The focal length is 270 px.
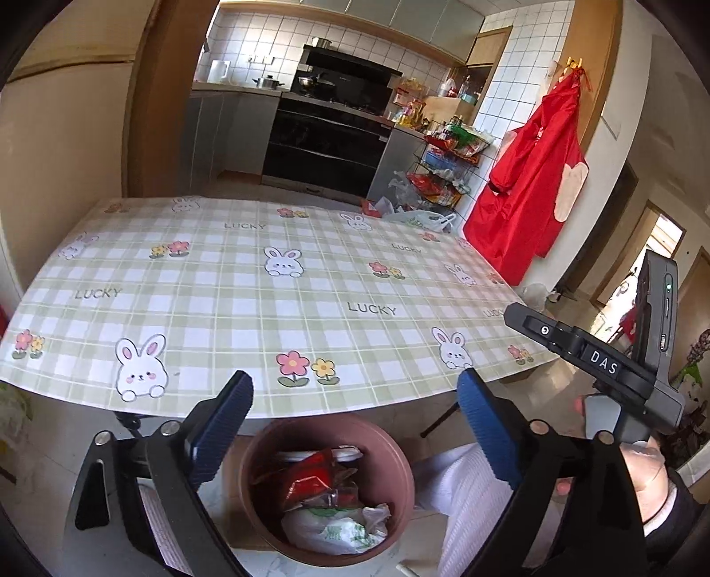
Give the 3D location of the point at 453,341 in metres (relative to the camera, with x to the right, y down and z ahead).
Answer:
(0.182, 0.085, 0.469)

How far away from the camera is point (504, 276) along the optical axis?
96.1 cm

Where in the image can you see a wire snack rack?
[443,164]

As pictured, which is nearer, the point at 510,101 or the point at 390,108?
the point at 510,101

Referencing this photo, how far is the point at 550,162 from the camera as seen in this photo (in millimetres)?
740

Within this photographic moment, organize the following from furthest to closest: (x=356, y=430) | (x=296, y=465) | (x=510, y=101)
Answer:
(x=510, y=101), (x=356, y=430), (x=296, y=465)

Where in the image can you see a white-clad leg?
[470,502]

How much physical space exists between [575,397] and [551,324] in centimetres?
195.4

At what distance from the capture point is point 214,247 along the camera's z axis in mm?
457

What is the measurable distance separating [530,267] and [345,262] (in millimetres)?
969

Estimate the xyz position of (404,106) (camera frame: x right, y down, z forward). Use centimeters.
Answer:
(47.8, -176.1, 208.1)

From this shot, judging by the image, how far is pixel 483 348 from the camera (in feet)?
1.583

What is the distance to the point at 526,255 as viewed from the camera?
0.931 metres

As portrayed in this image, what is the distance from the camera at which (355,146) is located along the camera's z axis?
193.6cm

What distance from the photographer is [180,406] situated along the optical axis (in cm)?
23.4

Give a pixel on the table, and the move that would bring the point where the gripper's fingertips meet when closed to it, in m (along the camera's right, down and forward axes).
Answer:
(311, 284), offset (-0.072, -0.053, 0.336)

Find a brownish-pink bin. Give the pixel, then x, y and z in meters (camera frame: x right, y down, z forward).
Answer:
[385, 456], at (0.054, 0.271, 0.399)

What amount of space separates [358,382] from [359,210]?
6.596 ft

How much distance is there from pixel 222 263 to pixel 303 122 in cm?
183.2

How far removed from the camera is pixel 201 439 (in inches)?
2.65

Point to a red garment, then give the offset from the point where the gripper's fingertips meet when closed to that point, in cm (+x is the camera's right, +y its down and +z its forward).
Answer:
(532, 178), offset (66.9, -47.1, 65.8)

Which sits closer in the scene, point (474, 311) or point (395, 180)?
point (474, 311)
